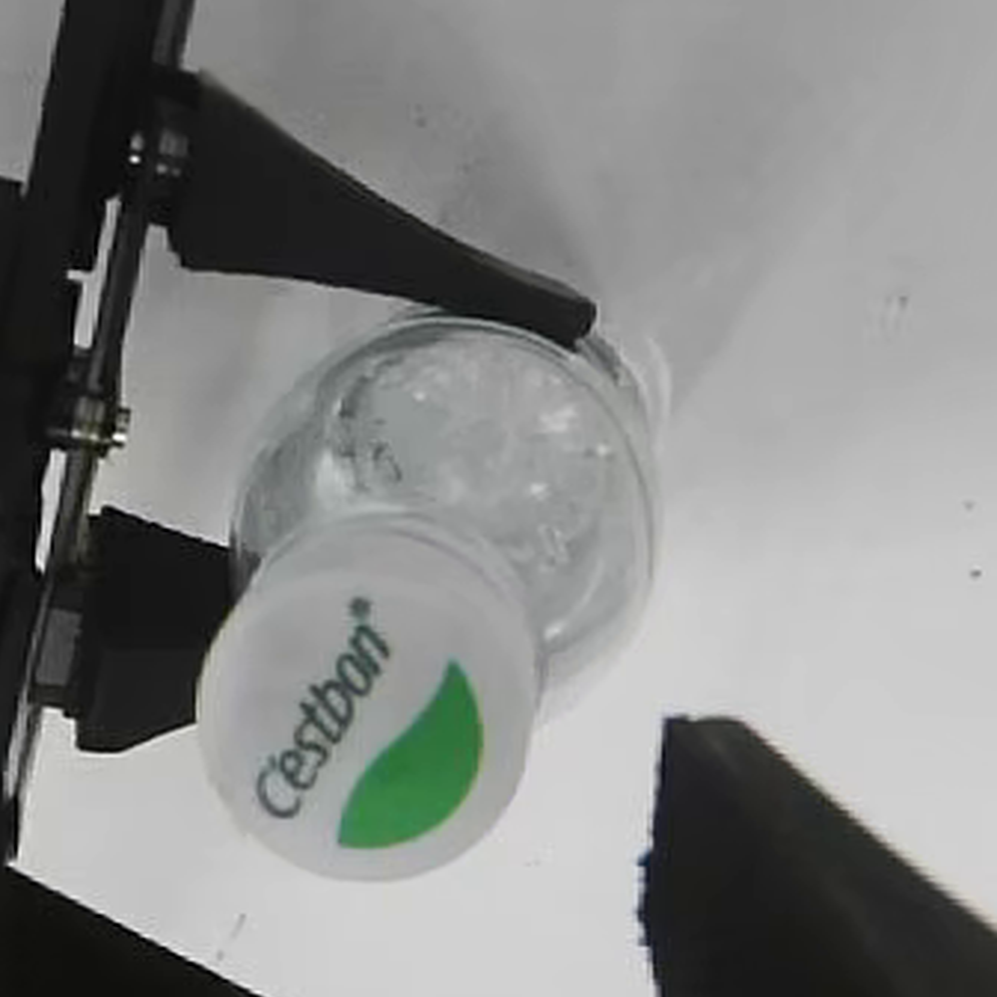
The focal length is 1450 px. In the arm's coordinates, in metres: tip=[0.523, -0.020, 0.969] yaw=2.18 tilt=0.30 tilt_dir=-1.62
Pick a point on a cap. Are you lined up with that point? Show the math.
Cap: at (369, 698)
Spot straight below the gripper: (371, 759)
Offset right in the image ≈ 0.000 m
Offset up in the image ≈ 0.006 m
Image right, in the arm's axes = (cos(yaw), sin(yaw)) = (cos(2.18), sin(2.18)) = (-0.572, 0.820)
Image up, in the arm's axes = (-sin(yaw), cos(yaw)) = (-0.820, -0.572)
Move = offset right × image right + offset up × image up = 0.000 × (-0.572, 0.820) + 0.006 × (-0.820, -0.572) = (-0.005, -0.003) m
Target = tip + move = (0.523, -0.020) + (-0.005, -0.003) = (0.518, -0.023) m
Length of the move = √((-0.005)² + (-0.003)²) = 0.006 m
Lined up (within 0.02 m)? 0.006 < 0.02, so yes
